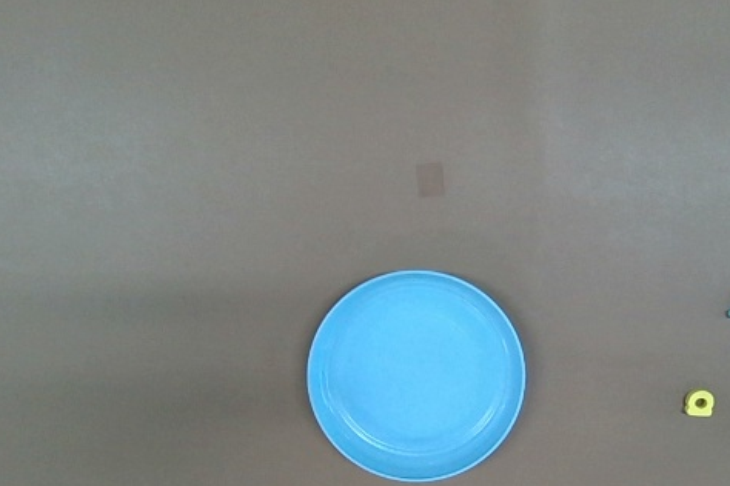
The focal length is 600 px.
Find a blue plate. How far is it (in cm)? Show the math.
Pixel: (416, 357)
Opposite edges: (308, 376), (524, 376)
Span in the image = 524 - 308 = 216 px
Actual span: about 19.8 cm
Depth = focal length * actual span / span in the image = 600 * 19.8 / 216 = 55.0 cm
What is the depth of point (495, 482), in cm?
58.3
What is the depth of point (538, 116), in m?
0.530
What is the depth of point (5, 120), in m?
0.526
